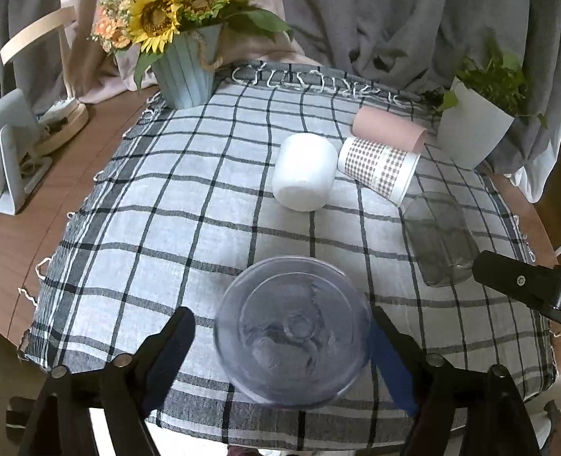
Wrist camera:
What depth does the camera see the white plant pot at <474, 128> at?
31.8 cm
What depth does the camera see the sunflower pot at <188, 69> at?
34.1 cm
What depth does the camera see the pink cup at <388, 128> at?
31.9 cm
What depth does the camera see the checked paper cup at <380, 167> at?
26.8 cm
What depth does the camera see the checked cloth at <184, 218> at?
26.0 cm
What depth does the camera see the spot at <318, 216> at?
27.5 cm
